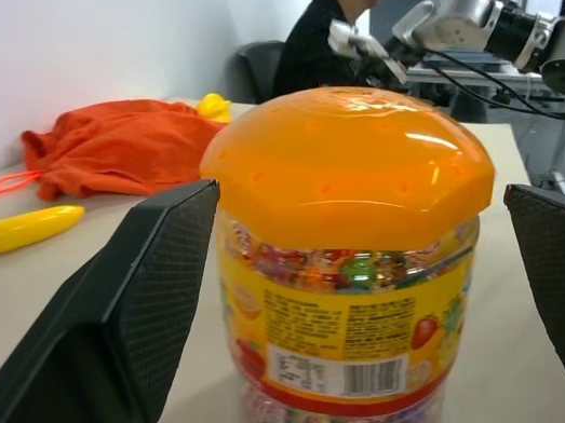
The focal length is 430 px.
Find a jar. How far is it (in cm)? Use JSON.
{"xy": [357, 190], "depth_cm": 14.2}
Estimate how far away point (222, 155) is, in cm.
17.2
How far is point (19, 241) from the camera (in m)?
0.442
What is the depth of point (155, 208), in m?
0.074
